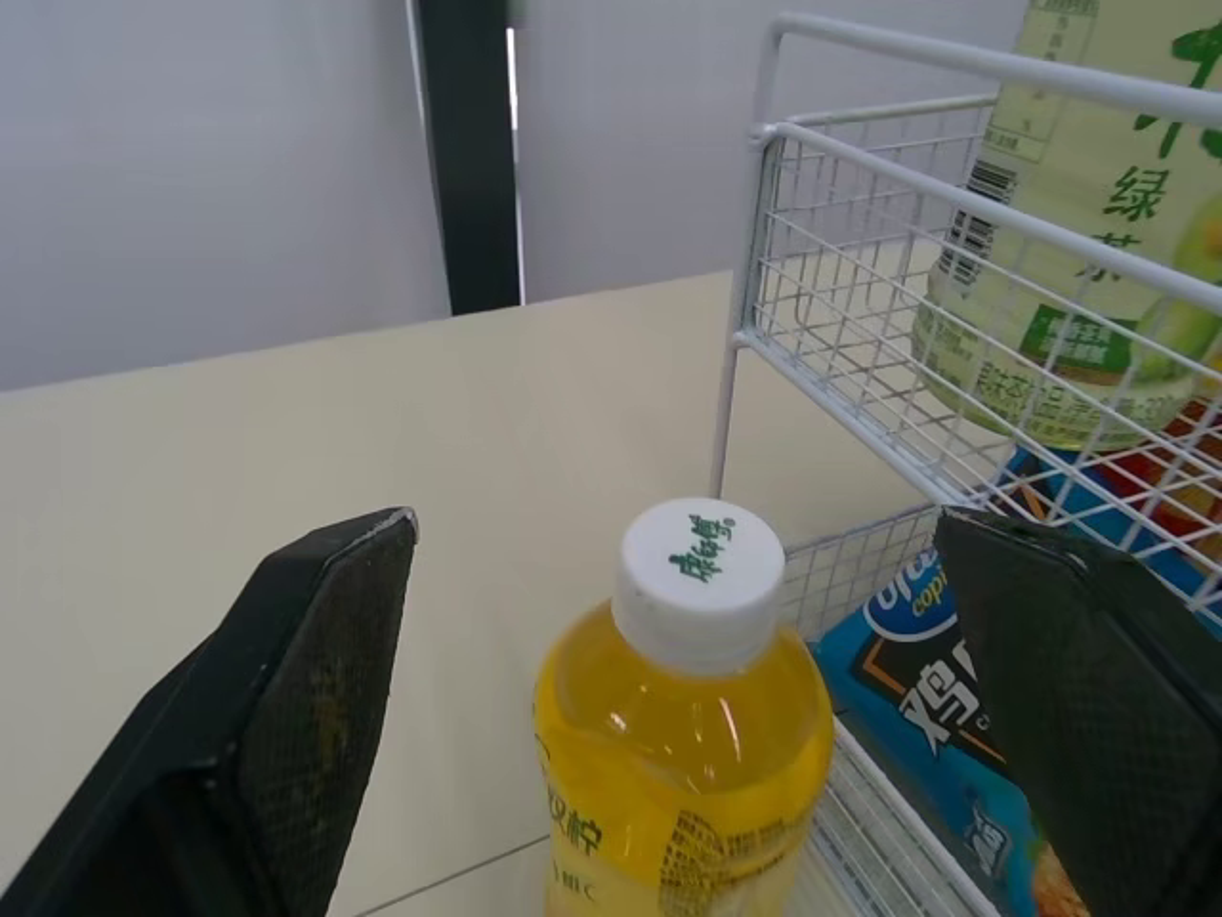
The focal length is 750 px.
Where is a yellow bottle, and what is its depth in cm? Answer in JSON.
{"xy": [682, 765], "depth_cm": 13.7}
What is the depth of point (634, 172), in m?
0.71
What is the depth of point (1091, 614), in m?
0.07
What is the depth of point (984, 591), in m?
0.09
